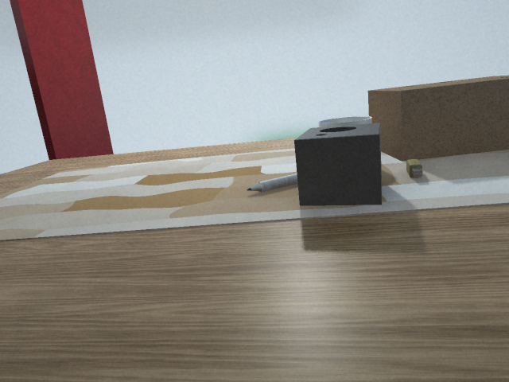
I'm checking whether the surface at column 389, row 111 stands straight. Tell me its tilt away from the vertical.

0°

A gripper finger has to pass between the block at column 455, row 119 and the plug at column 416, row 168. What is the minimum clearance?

4.8 centimeters

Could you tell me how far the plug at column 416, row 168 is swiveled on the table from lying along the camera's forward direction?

16°

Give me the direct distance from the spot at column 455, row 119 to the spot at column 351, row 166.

20.4 centimeters

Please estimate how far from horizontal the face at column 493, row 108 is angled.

90°

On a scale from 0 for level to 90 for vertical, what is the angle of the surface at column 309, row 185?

90°

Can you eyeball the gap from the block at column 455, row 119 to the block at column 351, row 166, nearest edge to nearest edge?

8.8 centimeters

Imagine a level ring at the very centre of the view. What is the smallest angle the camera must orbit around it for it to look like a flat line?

15°

